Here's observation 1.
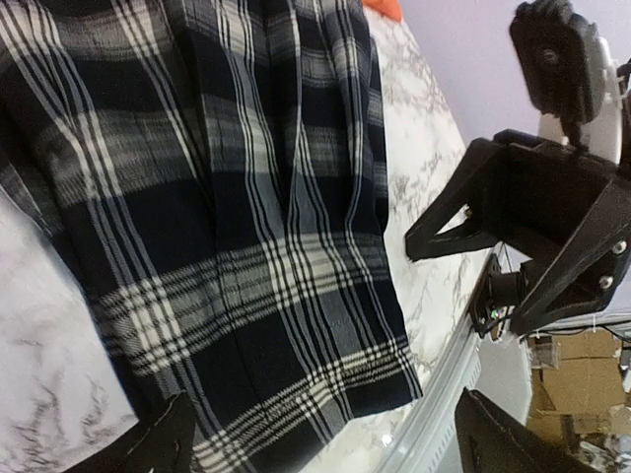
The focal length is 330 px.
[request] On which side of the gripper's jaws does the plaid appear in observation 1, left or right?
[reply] left
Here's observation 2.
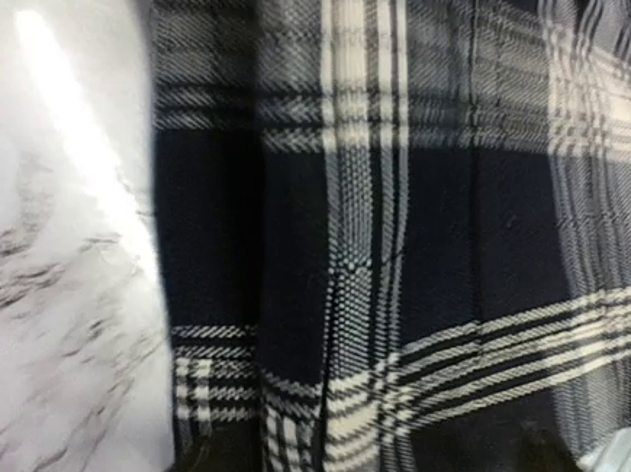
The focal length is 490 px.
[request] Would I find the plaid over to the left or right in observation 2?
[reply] right
